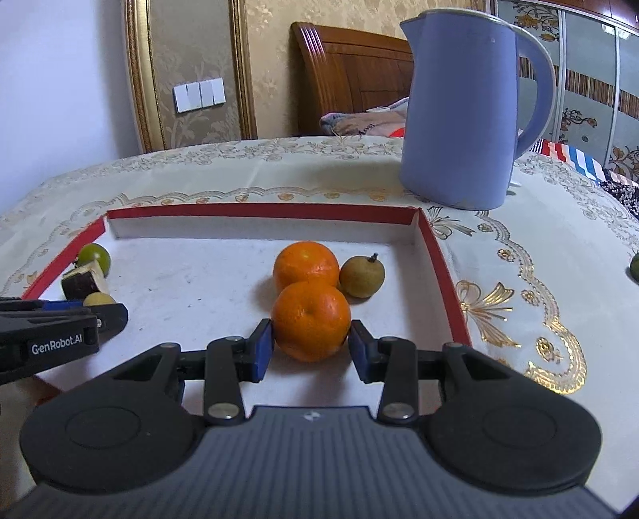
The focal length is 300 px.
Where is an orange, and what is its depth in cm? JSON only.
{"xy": [311, 312], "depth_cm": 13.0}
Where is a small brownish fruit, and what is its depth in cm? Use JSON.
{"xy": [362, 274], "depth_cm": 19.0}
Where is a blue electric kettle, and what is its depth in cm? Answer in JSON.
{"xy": [462, 145], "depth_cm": 28.2}
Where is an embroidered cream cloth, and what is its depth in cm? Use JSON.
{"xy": [549, 298], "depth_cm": 18.6}
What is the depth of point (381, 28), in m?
1.234
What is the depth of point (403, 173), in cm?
36.5
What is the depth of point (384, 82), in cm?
127.2
